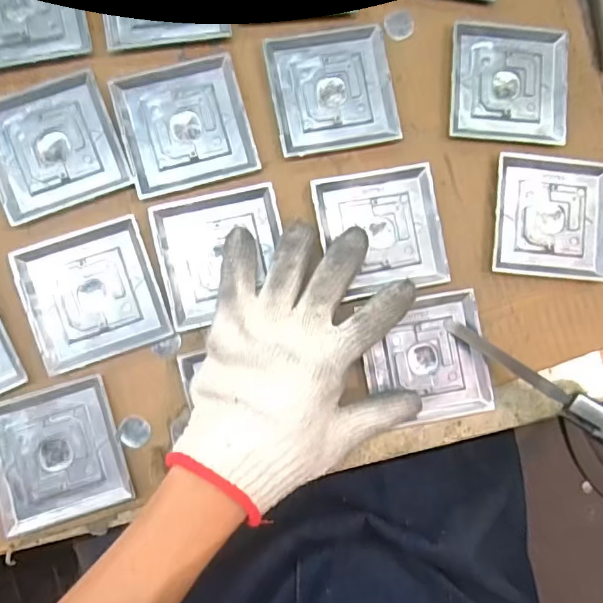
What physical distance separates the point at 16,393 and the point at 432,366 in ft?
0.97

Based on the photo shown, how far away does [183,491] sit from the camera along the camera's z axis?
0.30 meters

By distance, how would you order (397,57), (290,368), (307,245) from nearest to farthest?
(290,368)
(307,245)
(397,57)

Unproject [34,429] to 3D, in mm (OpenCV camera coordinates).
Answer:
(-186, 89, 357)

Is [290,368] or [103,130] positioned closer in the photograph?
[290,368]

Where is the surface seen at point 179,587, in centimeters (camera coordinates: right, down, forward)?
(-6.8, 15.9, 28.6)

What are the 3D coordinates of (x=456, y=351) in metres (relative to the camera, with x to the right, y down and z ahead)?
(0.114, 0.037, 0.378)

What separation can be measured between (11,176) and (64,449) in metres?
0.20

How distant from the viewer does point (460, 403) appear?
37.8cm

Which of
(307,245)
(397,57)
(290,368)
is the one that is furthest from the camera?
(397,57)

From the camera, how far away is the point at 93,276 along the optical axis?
36.5 centimetres

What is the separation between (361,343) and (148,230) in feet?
0.56

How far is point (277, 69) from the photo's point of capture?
383 millimetres

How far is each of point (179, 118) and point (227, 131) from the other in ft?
0.12

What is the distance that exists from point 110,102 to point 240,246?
143 millimetres

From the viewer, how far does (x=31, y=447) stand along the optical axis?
35.6cm

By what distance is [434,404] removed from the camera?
37.8 cm

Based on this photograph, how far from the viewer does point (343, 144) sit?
384 millimetres

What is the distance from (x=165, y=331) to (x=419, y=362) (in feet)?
0.61

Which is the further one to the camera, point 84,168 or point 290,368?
point 84,168

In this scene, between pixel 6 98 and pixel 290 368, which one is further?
pixel 6 98

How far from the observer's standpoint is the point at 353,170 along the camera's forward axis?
0.39 m

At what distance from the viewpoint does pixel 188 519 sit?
11.45 inches
